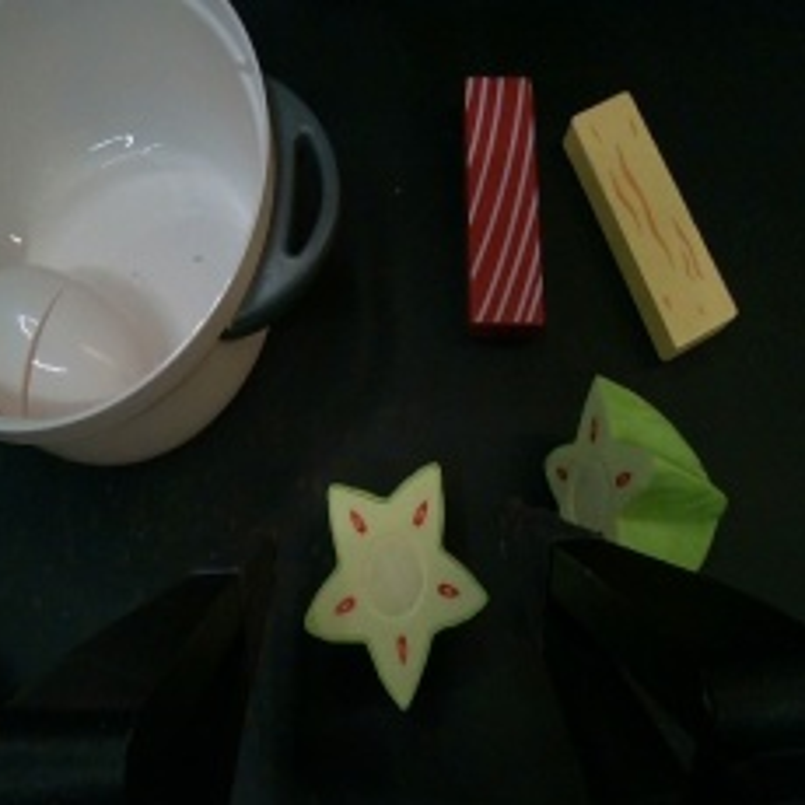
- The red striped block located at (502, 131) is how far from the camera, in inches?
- Looks like 8.1in.
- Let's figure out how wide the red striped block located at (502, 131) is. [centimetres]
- roughly 2.4cm
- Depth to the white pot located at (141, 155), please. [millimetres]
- 202mm, roughly.
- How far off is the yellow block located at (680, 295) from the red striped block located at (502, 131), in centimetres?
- Best guess: 7.9cm.
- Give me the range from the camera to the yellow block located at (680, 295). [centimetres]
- 19.3cm.
